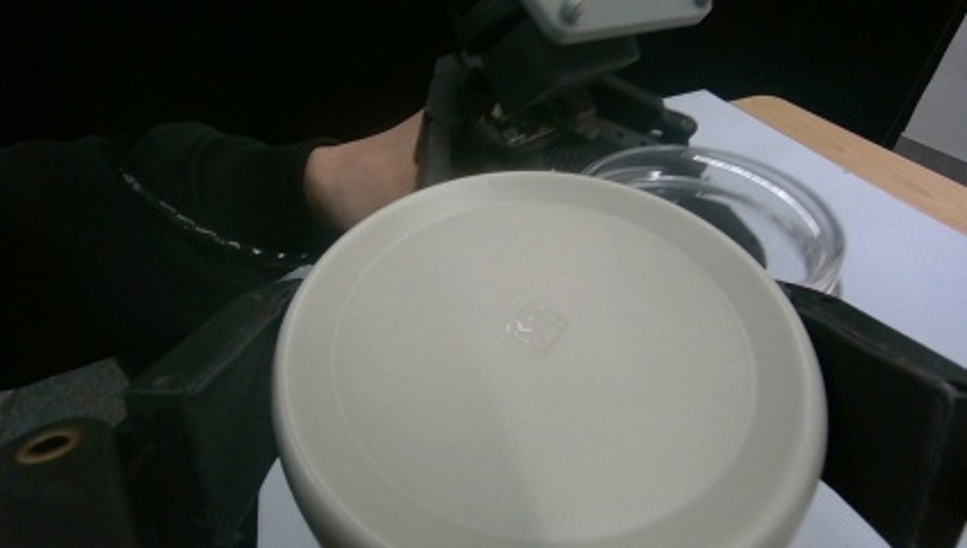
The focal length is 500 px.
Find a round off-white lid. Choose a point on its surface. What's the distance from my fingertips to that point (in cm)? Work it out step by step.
Where the fingertips would meet: pixel (521, 302), depth ≈ 11.2 cm
Round off-white lid: pixel (548, 384), depth ≈ 7.0 cm
Forward = object depth − fingertip depth = 7.0 − 11.2 = -4.2 cm
Right of the fingertips ≈ 0.0 cm
Down from the fingertips ≈ 0.9 cm
Straight-line distance = √(forward² + right² + down²) = √((-4.2)² + 0.0² + 0.9²) = 4.3 cm
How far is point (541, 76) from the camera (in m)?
0.141
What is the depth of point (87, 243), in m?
0.246
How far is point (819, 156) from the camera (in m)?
0.455
